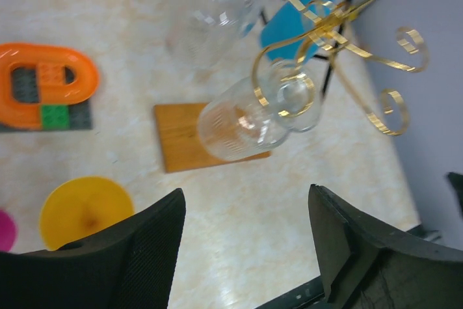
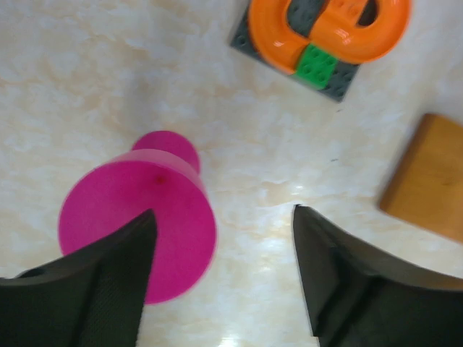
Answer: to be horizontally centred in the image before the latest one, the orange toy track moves right.
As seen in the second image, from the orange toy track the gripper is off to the left.
